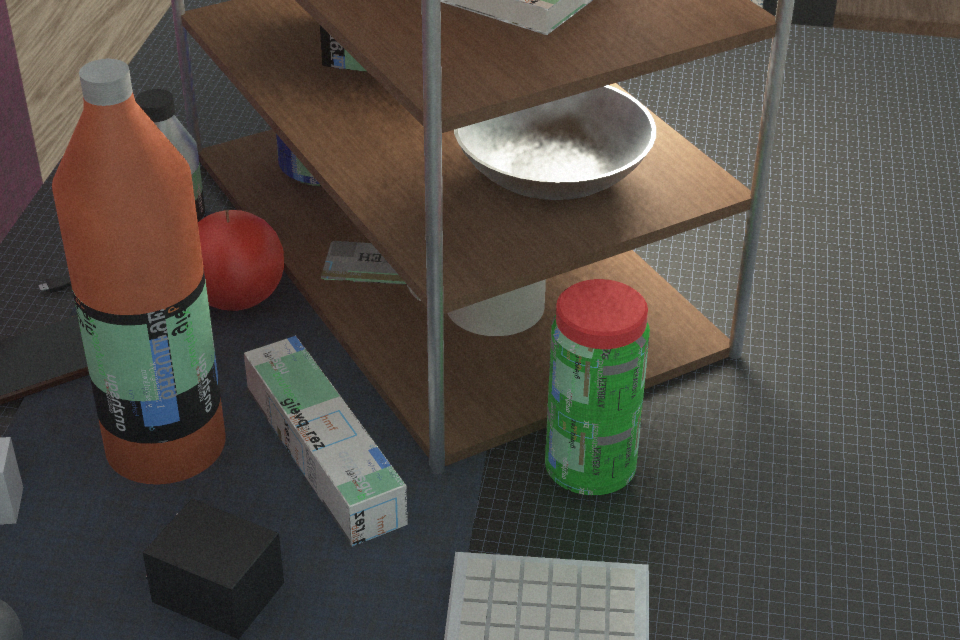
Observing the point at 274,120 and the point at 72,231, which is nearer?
the point at 72,231

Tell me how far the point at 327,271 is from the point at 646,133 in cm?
31.0

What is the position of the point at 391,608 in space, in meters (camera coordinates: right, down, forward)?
(-0.058, 0.190, 1.002)

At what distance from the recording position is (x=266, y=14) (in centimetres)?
133.1

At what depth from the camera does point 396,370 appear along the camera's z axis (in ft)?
3.86

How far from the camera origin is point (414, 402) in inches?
45.14

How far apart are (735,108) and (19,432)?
2.507 feet

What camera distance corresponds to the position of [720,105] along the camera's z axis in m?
1.51

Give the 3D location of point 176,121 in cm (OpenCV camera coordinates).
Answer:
(-24.4, -16.0, 122.3)

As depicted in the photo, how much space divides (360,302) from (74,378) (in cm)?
23.3

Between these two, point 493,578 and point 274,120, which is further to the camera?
point 274,120

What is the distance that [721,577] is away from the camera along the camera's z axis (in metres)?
1.03

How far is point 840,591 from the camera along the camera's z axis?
101.9cm

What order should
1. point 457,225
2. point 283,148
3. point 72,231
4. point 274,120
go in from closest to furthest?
1. point 72,231
2. point 457,225
3. point 274,120
4. point 283,148

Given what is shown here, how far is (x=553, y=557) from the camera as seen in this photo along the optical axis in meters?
1.04

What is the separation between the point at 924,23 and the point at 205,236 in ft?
7.00

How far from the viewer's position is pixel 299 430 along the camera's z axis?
107.8 centimetres
